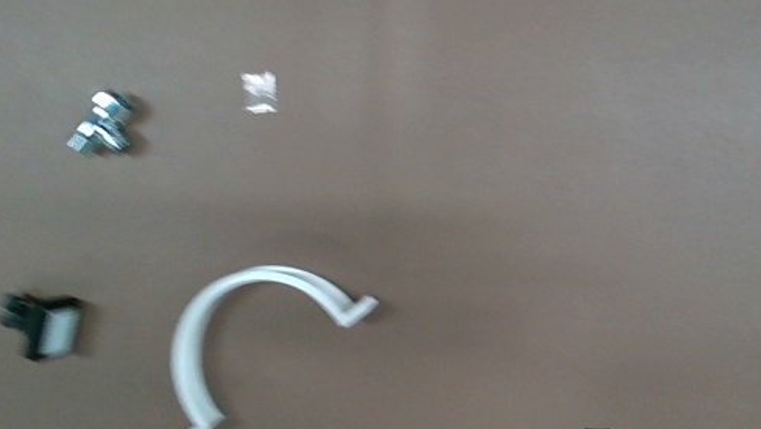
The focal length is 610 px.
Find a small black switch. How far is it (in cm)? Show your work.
Location: (44, 325)
Opposite edges: (3, 325), (77, 330)
Size in pixels = sqrt((77 - 3)**2 + (330 - 325)**2) = 74 px
True size ~ 6.2 cm
Depth = focal length * true size / size in pixels = 610 * 6.2 / 74 = 51.1 cm
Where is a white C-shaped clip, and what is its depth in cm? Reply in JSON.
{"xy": [191, 347], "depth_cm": 49.7}
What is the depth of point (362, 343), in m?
0.49
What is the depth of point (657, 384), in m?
0.47
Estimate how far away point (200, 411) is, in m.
0.49
